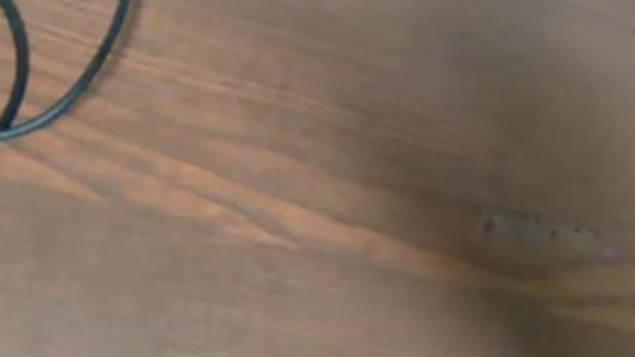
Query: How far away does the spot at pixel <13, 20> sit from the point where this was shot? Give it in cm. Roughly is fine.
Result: 44cm.
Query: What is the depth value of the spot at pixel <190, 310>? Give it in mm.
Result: 405mm.
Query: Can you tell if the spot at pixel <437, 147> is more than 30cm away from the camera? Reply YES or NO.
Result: YES.
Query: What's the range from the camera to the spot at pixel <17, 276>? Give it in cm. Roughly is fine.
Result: 40cm.
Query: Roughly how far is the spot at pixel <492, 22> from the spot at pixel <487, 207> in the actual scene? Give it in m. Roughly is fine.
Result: 0.12m.
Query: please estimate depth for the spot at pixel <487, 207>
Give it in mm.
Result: 454mm.
